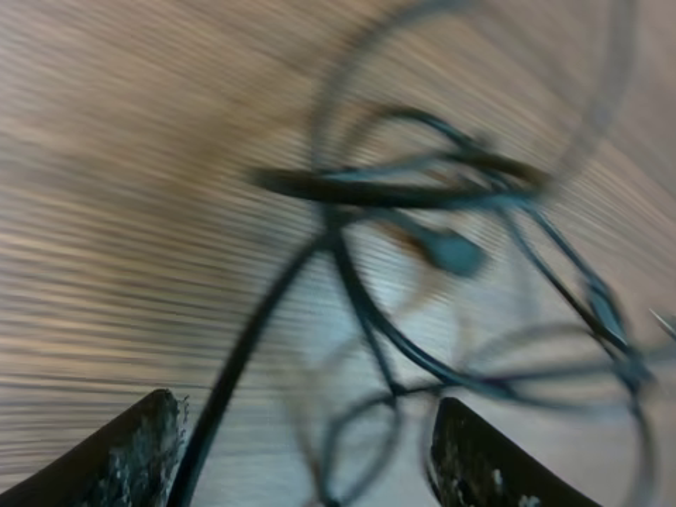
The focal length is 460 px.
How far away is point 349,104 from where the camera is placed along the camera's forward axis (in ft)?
0.481

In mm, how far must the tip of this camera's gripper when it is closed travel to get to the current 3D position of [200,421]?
54

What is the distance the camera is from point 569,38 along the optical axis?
212mm

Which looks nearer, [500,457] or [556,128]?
[500,457]

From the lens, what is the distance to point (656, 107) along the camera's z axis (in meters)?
0.276

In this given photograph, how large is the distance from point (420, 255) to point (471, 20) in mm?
90

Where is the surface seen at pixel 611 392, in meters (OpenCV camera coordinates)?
(0.180, 0.091, 0.309)

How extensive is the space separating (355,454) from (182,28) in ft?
0.506

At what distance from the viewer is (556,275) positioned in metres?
0.241

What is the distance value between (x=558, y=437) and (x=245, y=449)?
0.210 metres

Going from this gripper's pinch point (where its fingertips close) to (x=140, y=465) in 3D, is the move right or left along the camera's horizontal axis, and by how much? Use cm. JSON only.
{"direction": "left", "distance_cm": 2.6}

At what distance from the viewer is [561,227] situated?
236 mm

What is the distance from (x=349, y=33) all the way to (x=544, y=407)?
0.222 meters

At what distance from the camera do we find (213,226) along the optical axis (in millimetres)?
126

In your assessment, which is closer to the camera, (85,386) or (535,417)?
(85,386)

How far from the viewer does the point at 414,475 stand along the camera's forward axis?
19.9cm

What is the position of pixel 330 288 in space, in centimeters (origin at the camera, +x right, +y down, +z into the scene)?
(-0.3, 1.2, 15.4)

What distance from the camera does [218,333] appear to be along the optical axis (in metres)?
0.132

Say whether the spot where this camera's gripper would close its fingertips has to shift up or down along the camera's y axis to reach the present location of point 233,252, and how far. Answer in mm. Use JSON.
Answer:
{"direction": "up", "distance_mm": 34}

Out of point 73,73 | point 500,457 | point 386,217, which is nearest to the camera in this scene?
point 500,457

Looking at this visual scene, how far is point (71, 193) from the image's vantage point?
0.340ft

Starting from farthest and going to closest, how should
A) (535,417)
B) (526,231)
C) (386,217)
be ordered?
(535,417) → (526,231) → (386,217)

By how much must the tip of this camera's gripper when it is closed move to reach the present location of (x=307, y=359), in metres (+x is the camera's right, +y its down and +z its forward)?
(-0.004, 0.002, 0.059)

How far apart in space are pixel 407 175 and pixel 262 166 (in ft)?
0.192

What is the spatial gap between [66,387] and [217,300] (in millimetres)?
44

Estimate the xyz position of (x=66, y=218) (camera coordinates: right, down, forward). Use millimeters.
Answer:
(-64, -8, 104)

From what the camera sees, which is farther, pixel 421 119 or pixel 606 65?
pixel 606 65
